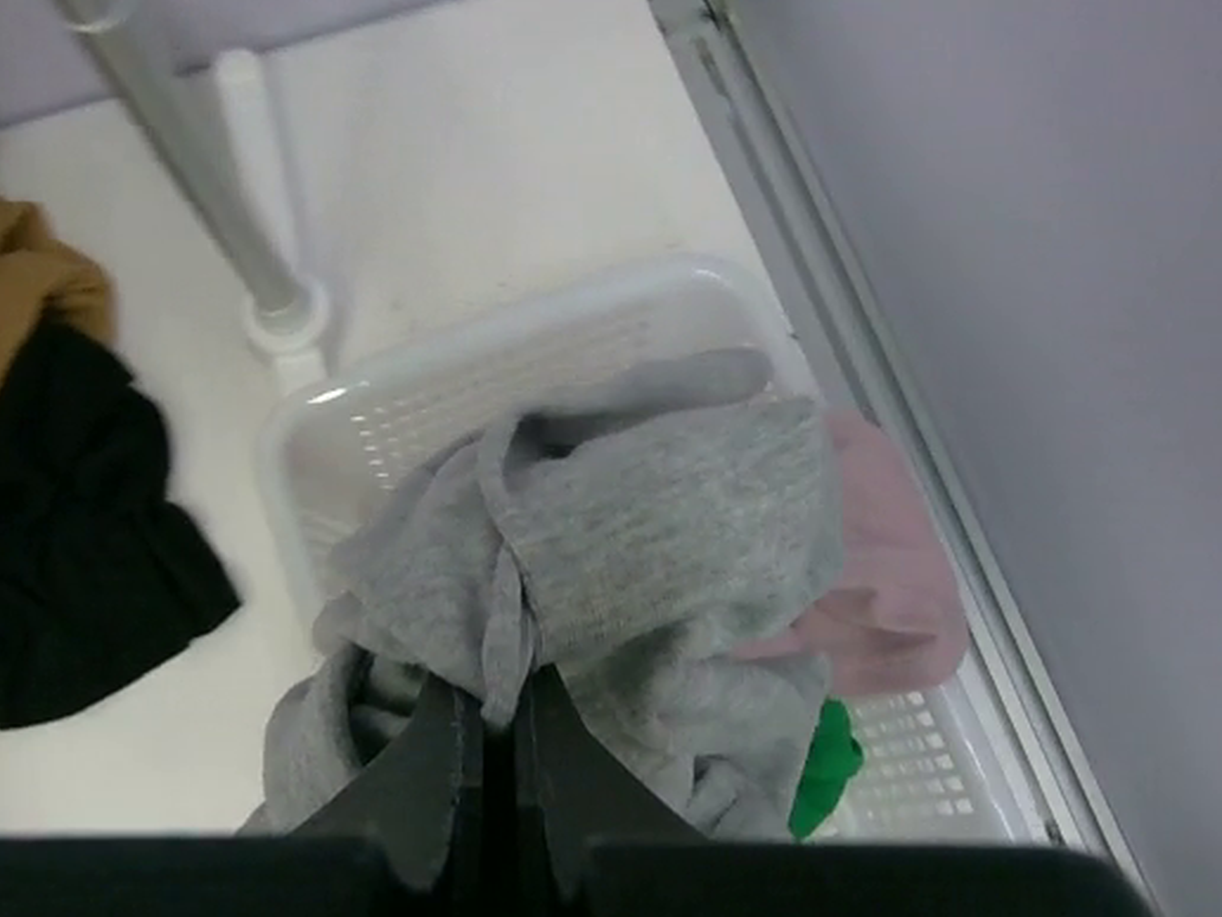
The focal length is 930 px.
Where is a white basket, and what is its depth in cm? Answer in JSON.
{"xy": [342, 441], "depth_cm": 47.1}
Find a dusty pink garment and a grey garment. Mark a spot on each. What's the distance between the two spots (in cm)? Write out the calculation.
Dusty pink garment: pixel (894, 636), depth ≈ 42.1 cm
Grey garment: pixel (631, 529), depth ≈ 13.3 cm
Gap in the image plane ≈ 16.2 cm
Depth gap = 42.1 − 13.3 = 28.8 cm
Straight-line distance = √(gap in the image plane² + depth gap²) = √(16.2² + 28.8²) = 33.0 cm
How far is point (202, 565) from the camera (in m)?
0.528
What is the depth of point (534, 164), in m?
0.607
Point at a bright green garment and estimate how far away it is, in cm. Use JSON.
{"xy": [837, 757], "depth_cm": 46.4}
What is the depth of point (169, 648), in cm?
52.3
